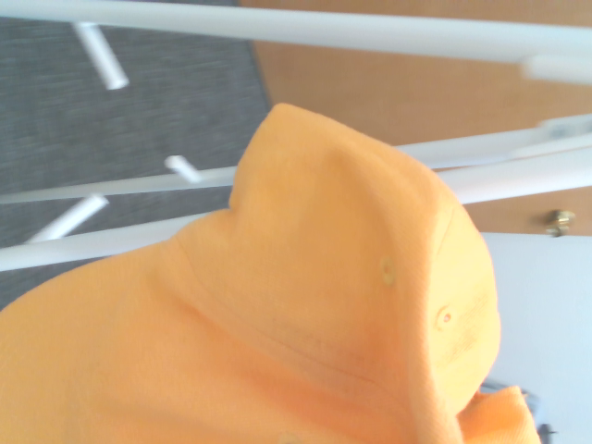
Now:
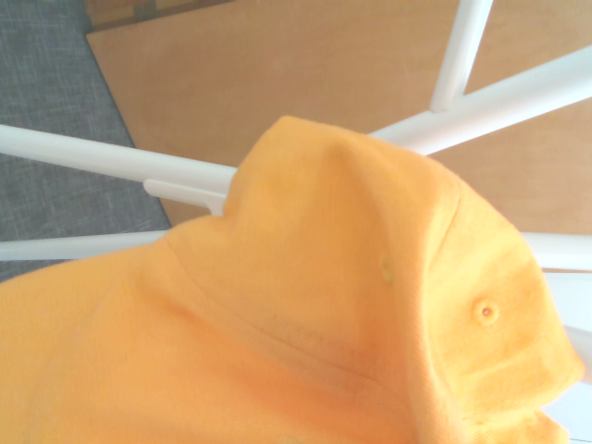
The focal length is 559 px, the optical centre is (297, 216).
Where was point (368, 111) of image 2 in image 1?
hidden
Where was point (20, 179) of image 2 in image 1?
[172, 133]
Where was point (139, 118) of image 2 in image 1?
[277, 75]
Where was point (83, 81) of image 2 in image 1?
[227, 37]
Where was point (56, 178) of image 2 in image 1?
[202, 132]
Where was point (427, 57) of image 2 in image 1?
out of view
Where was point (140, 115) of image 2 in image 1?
[278, 71]
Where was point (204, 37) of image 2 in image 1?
out of view
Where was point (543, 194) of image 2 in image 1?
out of view
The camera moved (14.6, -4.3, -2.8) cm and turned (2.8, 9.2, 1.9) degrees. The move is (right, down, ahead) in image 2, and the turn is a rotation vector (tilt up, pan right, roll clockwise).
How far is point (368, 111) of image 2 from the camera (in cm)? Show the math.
Same point in image 1: hidden, so can't triangulate
Depth by eye ≈ 154.9 cm
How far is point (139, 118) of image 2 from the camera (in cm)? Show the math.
Same point in image 1: (277, 75)
Lens distortion: small
With the camera's turn undone = (277, 75) rotated by (-2.8, -9.2, -1.9) degrees = (182, 104)
Shift in x = 182 - 139 = 43 px
Pixels from centre = 182 - 297 = -115 px
Depth = (focal length · move right - pixels from centre · move ahead) / shift = (559 · 14.6 - (-115) · (-2.8)) / 43 = (8161.4 - 322) / 43 = 7839.4 / 43 = 182.3 cm
